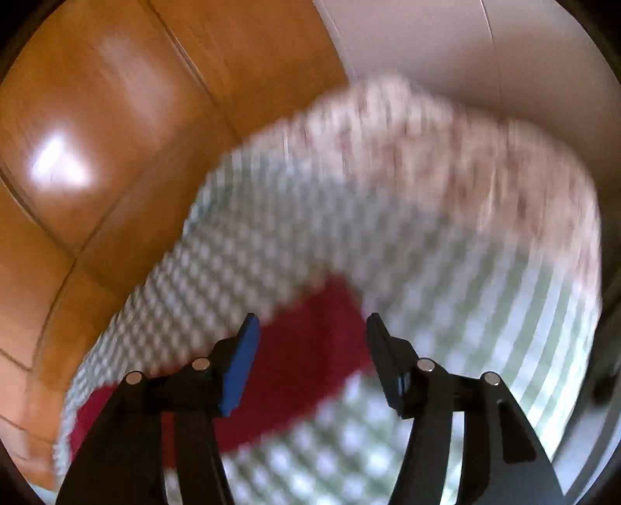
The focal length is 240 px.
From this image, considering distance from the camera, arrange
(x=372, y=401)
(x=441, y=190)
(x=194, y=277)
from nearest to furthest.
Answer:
1. (x=372, y=401)
2. (x=441, y=190)
3. (x=194, y=277)

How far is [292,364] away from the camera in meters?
0.200

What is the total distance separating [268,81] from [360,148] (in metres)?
0.240

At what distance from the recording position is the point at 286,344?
21.3 centimetres

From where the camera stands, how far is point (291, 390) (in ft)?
0.612

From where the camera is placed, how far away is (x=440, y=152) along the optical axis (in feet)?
0.893

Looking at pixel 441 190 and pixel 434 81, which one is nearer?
pixel 441 190

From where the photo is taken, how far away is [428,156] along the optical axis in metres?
0.275

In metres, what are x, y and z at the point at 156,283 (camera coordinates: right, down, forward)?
(-0.245, 0.036, 0.330)

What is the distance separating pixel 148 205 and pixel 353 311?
0.377m

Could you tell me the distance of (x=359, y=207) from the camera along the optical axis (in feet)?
0.868

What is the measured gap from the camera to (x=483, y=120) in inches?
11.15

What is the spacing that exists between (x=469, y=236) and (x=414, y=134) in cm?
20.7

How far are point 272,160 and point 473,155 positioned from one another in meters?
0.300

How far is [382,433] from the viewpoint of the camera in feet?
0.459

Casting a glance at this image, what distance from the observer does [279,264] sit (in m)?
0.265

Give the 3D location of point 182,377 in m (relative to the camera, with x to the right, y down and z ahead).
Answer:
(-0.045, 0.042, 0.070)

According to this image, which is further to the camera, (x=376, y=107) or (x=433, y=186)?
(x=376, y=107)

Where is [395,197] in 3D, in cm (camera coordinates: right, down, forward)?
(10.6, -7.6, 25.7)

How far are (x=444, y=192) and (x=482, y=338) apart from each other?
0.173 meters

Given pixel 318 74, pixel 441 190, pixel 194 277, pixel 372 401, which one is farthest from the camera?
pixel 318 74

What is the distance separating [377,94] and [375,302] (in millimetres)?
369

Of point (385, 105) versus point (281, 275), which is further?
point (385, 105)
